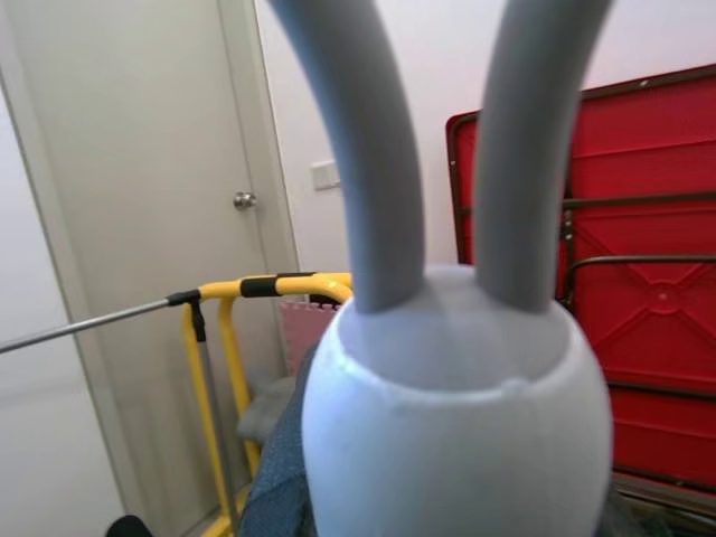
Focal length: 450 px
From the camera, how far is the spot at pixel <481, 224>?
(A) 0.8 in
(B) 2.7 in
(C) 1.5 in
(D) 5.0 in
B
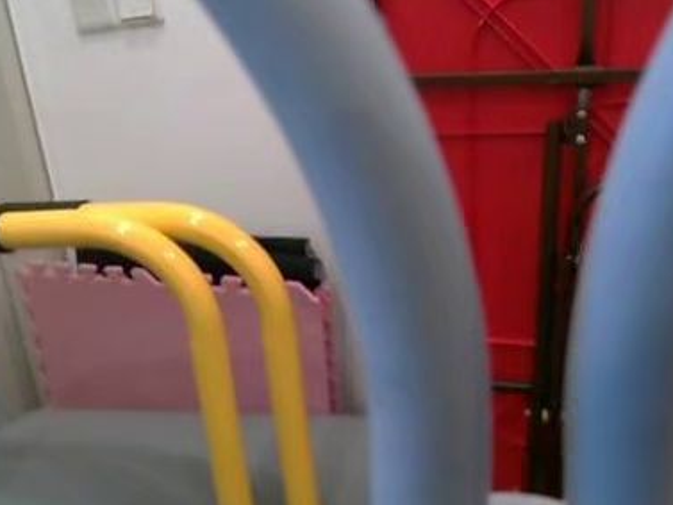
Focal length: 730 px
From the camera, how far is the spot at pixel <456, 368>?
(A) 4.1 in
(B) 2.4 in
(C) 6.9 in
B
